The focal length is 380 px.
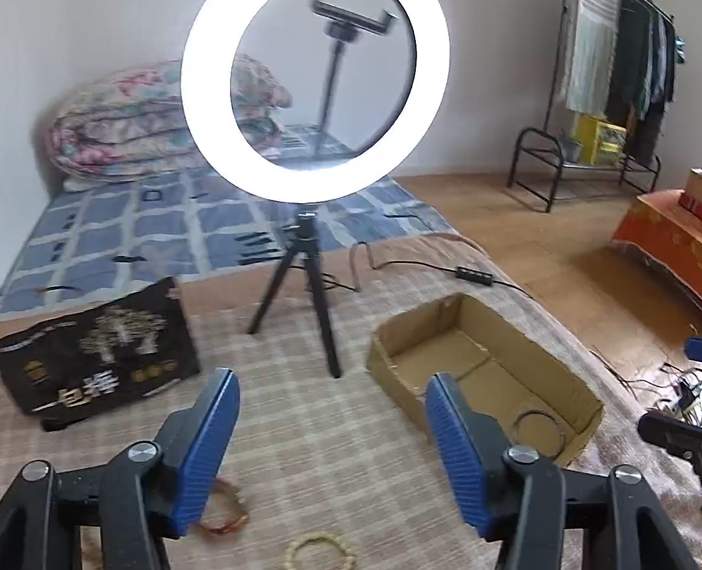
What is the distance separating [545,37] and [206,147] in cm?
239.5

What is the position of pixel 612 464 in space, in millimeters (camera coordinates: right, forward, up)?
(328, 357, -222)

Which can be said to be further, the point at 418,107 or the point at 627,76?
the point at 627,76

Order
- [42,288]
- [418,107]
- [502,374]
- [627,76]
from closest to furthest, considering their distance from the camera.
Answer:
[418,107] → [502,374] → [42,288] → [627,76]

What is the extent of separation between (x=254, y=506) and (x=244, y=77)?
1035 mm

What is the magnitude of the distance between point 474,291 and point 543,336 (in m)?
0.142

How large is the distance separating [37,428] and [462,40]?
214.2cm

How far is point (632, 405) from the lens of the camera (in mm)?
424

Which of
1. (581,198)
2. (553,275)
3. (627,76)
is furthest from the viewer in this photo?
(581,198)

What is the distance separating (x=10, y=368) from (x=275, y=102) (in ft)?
3.300

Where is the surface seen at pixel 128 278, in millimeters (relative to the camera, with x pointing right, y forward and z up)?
(-390, 595, 10)

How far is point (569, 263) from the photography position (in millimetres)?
1387

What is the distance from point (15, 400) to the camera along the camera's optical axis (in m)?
0.284

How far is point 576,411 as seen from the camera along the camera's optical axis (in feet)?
1.282

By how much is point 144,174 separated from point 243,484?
0.970 meters

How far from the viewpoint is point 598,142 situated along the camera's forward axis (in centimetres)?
177.5

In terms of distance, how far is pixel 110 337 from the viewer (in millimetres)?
341

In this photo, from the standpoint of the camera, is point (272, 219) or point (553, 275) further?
point (553, 275)

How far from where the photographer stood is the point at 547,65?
6.088 feet

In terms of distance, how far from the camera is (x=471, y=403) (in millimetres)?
431

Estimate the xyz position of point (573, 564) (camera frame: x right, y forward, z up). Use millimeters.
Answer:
(231, 262, -282)

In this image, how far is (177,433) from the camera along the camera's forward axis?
8.1 centimetres

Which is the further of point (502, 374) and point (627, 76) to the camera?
point (627, 76)
